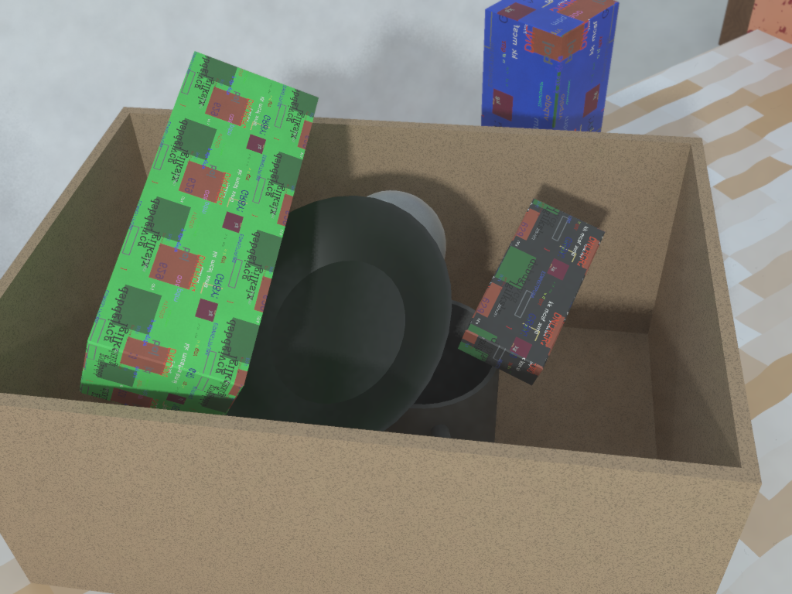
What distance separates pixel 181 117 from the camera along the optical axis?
1.514 feet

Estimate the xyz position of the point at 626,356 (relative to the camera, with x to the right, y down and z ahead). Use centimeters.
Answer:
(16.7, 4.3, 64.7)

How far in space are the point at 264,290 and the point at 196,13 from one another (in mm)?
640

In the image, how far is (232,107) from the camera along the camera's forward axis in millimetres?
476

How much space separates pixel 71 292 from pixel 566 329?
1.151 ft

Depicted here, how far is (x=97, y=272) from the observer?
0.571m

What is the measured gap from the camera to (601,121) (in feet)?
2.266

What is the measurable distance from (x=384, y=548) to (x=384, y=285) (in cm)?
14.3

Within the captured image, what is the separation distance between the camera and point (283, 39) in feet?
3.468

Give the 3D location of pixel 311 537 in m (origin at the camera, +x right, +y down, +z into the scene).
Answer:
(-0.043, 0.122, 0.449)

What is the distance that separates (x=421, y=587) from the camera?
0.465m

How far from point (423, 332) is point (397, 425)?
0.202 feet

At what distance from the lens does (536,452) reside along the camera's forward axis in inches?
15.02

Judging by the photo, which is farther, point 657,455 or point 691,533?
point 657,455

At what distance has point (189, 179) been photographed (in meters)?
0.447

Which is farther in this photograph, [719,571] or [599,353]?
[599,353]

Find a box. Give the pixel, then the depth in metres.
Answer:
(201, 244), 0.433 metres

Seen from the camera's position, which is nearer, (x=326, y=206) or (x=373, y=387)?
(x=373, y=387)
